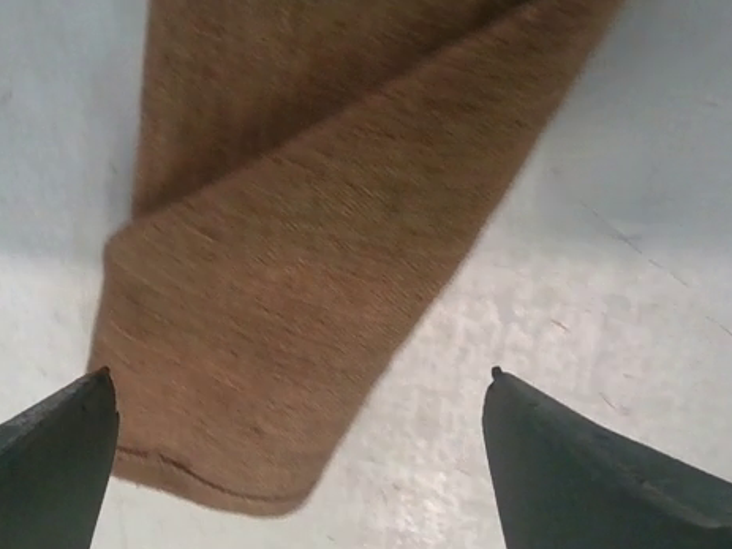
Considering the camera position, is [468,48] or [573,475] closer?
[573,475]

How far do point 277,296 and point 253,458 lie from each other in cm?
5.6

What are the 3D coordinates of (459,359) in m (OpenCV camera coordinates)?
(0.026, 0.024, 0.193)

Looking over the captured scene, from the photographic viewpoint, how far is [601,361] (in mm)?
182

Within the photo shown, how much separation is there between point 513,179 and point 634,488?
8.9cm

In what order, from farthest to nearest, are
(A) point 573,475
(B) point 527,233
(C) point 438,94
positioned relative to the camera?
1. (B) point 527,233
2. (C) point 438,94
3. (A) point 573,475

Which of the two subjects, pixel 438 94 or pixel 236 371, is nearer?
pixel 438 94

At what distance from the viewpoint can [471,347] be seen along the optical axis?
0.190m

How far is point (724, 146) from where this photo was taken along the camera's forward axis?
15.3 centimetres

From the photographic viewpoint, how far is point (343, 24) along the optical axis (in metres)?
0.150

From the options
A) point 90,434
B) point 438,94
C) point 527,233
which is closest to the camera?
point 90,434

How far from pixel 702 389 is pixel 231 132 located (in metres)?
0.135

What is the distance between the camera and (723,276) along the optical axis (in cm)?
16.5

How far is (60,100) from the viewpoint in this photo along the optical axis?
0.188 m

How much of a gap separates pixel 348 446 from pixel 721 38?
0.148 meters

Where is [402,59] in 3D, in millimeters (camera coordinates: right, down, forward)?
(7, -46, 151)

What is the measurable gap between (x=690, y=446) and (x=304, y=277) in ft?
0.369

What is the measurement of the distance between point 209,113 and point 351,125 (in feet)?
0.121

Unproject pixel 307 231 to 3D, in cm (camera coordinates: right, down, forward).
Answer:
(-1.5, -1.0, 16.8)

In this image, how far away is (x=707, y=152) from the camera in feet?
0.504

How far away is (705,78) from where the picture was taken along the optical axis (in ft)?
0.484

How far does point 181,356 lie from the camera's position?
19.0cm
